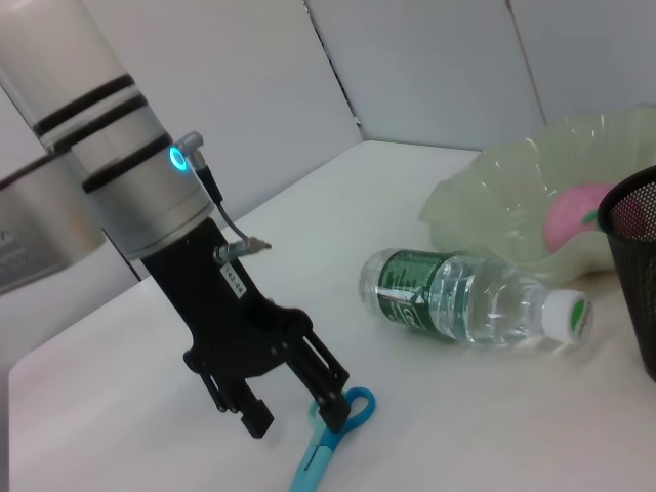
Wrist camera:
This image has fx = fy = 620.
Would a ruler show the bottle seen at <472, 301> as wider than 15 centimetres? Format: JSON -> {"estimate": false}
